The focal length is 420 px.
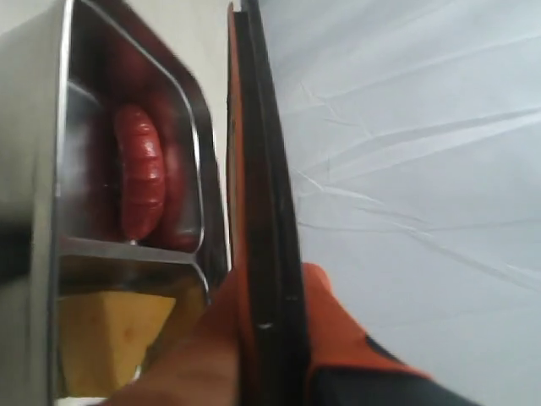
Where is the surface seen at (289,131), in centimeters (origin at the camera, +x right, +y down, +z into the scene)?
(3.6, -9.7, 75.3)

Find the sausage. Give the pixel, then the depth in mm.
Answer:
(139, 182), 272 mm

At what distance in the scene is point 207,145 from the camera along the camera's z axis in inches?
11.81

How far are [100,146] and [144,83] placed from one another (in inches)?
2.02

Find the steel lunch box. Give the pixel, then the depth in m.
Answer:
(34,170), 0.157 m

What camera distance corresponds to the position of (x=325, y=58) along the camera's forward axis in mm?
738

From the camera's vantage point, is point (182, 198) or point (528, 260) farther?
point (528, 260)

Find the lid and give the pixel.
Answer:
(258, 170)

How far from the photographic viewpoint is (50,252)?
14.1 cm

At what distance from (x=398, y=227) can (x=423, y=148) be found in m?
0.133

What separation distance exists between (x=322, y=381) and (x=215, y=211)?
230 millimetres

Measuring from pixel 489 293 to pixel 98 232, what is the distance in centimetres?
57.4

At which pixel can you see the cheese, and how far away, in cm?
(101, 337), 20.1 cm

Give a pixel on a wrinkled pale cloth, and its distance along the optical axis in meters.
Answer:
[414, 170], 0.672 meters

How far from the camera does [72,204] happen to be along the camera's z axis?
243 mm

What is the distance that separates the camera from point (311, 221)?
726 mm

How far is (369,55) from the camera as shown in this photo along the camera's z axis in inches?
27.92

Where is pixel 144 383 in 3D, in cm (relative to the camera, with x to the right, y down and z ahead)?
(-2.0, 3.1, 6.6)

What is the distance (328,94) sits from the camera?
73.1 centimetres

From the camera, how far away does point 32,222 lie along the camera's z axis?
0.151 meters

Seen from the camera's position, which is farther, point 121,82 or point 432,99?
point 432,99

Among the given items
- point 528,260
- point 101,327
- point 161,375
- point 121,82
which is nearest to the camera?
point 161,375
